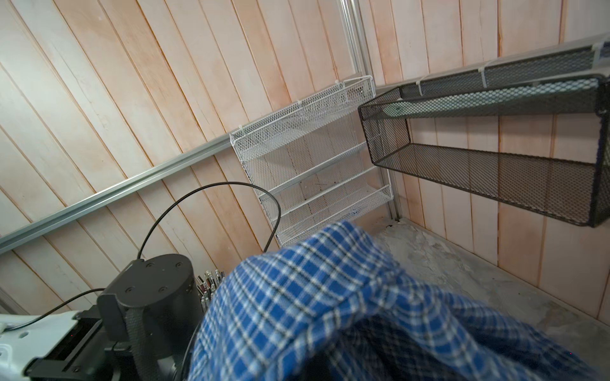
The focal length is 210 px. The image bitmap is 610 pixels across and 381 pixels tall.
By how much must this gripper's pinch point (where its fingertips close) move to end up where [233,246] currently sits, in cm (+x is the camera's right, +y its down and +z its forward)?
(-16.4, 11.2, 52.3)

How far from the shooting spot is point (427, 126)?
49.8 cm

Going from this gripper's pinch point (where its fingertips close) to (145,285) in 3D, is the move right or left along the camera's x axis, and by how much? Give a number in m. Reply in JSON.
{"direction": "left", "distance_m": 0.117}

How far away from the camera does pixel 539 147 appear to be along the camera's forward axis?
33.0 cm

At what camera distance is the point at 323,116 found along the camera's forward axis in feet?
1.497

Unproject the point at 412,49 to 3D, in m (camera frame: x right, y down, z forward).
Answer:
(0.261, -0.274, 0.452)

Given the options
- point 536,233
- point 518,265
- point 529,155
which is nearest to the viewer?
point 529,155

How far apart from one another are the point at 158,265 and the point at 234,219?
1.344 feet

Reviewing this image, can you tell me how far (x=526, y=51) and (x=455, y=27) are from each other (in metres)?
0.122

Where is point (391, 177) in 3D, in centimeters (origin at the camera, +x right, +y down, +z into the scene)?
(32.4, -2.7, 68.0)

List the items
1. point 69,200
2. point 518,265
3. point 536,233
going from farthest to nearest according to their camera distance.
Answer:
point 69,200, point 518,265, point 536,233

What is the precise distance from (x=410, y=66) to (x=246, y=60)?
0.379 metres

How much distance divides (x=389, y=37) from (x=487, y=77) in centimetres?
26.1

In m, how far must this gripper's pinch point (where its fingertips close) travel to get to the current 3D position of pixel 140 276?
0.154

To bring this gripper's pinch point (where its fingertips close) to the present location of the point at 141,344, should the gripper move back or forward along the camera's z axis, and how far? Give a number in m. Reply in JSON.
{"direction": "forward", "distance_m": 0.069}

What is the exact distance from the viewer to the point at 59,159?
1.513 ft

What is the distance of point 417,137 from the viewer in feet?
1.746

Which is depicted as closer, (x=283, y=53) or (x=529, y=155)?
(x=529, y=155)

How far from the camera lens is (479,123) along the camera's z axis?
39.5 cm

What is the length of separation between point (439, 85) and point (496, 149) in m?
0.149

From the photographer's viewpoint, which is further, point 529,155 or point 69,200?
point 69,200

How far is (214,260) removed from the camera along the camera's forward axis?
2.002 feet

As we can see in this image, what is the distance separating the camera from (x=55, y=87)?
434mm

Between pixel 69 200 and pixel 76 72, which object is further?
pixel 69 200

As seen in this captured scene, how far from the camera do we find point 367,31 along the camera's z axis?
0.545m

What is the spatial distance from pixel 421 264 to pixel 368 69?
1.624 feet

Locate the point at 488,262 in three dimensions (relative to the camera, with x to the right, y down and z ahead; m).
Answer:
(0.438, 0.157, 0.470)
